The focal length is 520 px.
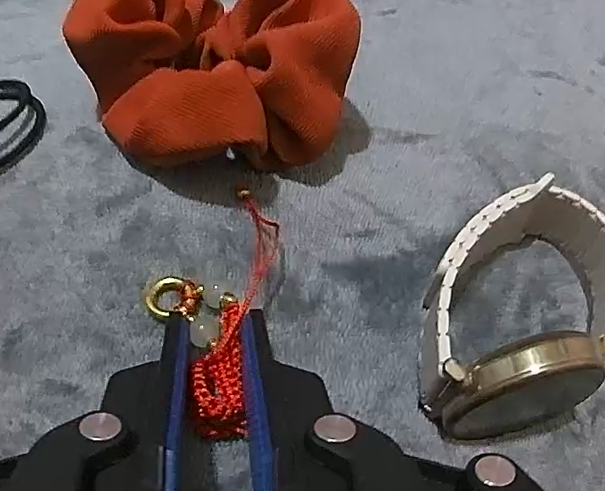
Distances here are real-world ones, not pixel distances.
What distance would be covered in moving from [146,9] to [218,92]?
44 millimetres

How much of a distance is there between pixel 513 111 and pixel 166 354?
0.561 ft

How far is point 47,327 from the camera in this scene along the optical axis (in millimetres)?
125

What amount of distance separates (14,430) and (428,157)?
0.503ft

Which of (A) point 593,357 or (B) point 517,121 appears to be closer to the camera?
(A) point 593,357

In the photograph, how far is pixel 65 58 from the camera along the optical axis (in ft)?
0.646

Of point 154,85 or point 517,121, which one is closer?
point 154,85

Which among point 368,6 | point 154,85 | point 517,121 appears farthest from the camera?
point 368,6

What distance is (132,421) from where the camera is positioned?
0.259 feet

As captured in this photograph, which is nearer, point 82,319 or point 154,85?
point 82,319

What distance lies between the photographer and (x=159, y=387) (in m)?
0.087

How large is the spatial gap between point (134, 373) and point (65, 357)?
4.1cm

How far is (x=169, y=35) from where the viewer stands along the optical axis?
6.06 inches

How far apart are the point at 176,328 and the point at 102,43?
0.096m

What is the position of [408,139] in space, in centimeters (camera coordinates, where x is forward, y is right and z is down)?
(18.5, 3.9, -3.7)

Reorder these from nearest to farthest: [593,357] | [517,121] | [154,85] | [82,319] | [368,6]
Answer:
[593,357]
[82,319]
[154,85]
[517,121]
[368,6]

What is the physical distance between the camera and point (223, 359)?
11.6cm

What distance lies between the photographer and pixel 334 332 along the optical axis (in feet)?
0.446

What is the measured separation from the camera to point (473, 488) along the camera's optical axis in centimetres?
6.7

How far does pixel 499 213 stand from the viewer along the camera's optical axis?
142 mm

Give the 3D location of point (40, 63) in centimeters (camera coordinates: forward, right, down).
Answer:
(19.3, -11.0, -7.7)

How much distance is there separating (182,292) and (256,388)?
52 millimetres

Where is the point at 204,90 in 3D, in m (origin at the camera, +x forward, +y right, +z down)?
(0.141, -0.027, -0.044)
